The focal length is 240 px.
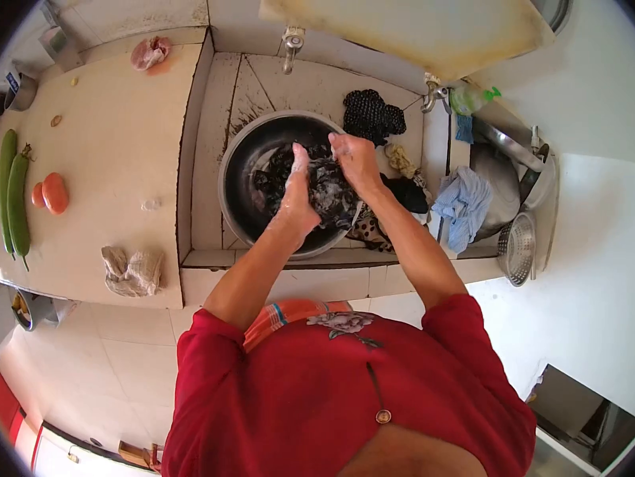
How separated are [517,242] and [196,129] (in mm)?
1271

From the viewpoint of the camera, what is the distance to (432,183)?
681 millimetres

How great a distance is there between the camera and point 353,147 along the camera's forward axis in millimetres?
368

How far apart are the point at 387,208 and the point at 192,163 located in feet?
1.58

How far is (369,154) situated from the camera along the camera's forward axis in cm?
36.3

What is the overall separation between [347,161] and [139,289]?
0.48 m

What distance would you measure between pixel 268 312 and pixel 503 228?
0.87 metres

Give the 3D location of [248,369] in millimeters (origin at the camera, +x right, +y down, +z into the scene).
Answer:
(-69, 128, 209)

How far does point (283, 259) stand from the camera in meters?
0.35

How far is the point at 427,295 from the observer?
13.04 inches

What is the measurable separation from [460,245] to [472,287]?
132.7 centimetres

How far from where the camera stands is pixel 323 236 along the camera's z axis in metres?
0.60

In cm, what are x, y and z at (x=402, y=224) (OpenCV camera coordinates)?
(13.0, -2.2, 35.5)

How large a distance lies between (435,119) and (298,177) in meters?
0.56

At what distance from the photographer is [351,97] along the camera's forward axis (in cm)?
58.9

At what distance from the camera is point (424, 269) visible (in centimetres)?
32.9

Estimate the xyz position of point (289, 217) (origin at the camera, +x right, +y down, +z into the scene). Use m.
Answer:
(-0.040, -0.031, 0.349)

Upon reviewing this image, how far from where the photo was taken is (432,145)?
2.176 feet
